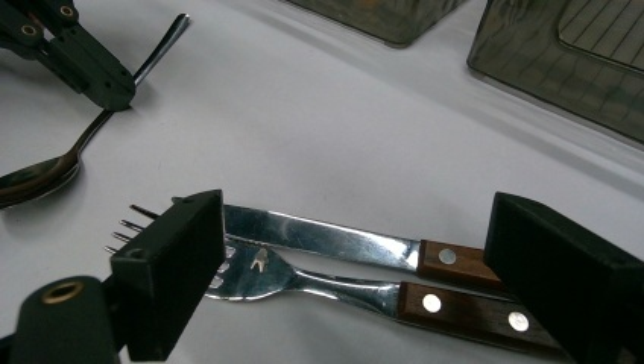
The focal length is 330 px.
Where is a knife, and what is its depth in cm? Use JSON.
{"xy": [444, 261], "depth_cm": 11.7}
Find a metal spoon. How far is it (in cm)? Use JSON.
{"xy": [32, 182], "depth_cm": 14.5}
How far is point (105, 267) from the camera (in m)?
0.134
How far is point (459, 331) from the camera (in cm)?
10.6
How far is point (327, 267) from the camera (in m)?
0.127
